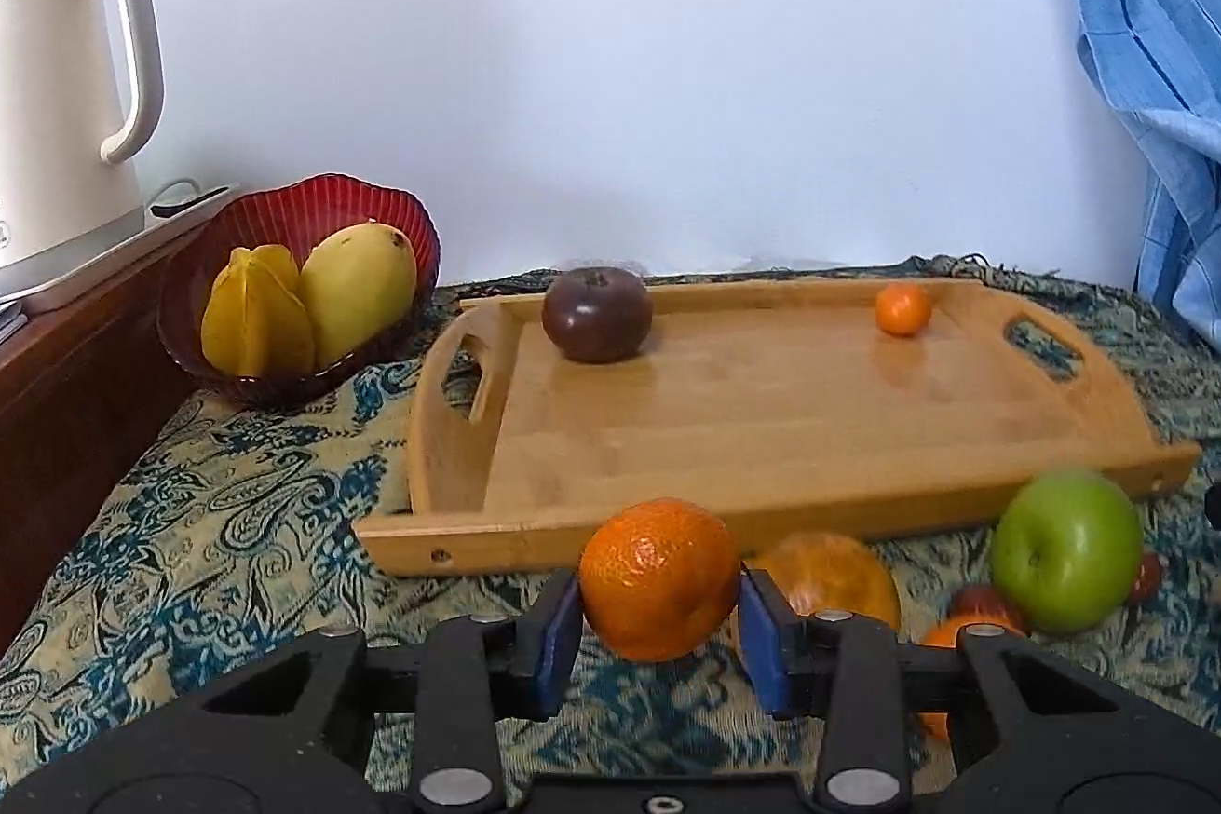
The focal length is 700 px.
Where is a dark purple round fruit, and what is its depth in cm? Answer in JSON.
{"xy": [598, 316], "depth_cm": 38.8}
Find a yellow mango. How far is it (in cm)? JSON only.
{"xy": [358, 290], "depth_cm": 39.7}
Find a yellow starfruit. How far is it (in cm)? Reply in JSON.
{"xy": [255, 311], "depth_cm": 35.3}
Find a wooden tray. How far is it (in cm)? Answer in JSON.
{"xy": [761, 427], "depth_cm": 33.6}
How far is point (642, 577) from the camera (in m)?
0.136
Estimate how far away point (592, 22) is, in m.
0.563
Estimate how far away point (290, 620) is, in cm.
23.9
